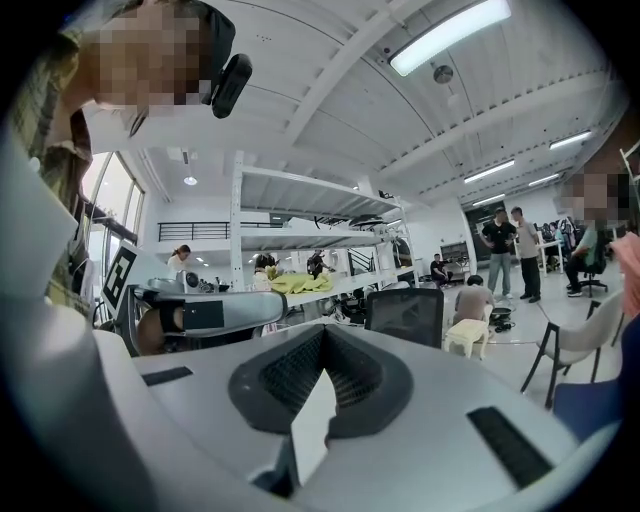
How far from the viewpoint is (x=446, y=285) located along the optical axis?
402.1cm

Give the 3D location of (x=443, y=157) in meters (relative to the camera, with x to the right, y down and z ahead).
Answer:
(2.408, -1.873, 2.252)

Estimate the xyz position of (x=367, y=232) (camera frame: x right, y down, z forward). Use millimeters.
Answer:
(414, -173, 1368)

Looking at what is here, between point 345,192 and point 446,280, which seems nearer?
point 345,192

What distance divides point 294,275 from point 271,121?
5.950ft

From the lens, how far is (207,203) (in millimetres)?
5616

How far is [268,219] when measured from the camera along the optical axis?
21.956ft

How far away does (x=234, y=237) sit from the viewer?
2.440 feet

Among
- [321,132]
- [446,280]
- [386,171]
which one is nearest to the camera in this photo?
[321,132]

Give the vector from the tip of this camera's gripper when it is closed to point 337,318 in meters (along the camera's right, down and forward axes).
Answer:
(0.146, 0.592, 1.263)

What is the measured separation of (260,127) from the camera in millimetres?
1481

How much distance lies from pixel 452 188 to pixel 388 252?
3.357 m

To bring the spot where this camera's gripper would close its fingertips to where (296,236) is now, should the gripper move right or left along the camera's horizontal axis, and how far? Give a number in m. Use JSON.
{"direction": "left", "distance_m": 0.169}

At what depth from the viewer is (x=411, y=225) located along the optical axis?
5.088 metres

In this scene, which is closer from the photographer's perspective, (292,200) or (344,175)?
(292,200)

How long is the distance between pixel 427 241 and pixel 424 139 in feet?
12.392

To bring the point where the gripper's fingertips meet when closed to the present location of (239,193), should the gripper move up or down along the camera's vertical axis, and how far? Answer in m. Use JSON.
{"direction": "up", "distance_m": 0.396}

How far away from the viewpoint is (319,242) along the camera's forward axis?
1.542 m

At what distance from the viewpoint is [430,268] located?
14.126 ft

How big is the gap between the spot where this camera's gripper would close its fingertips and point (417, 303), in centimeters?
84.5

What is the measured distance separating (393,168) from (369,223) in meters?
1.784

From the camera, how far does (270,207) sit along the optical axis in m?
1.475

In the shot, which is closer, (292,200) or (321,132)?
(292,200)

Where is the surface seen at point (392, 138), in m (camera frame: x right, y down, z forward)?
(1.068, -1.734, 1.888)

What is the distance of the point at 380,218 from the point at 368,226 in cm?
16.9

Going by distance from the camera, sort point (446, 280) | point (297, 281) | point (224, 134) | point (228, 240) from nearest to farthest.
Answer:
point (297, 281) → point (224, 134) → point (446, 280) → point (228, 240)

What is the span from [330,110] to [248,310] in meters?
2.120
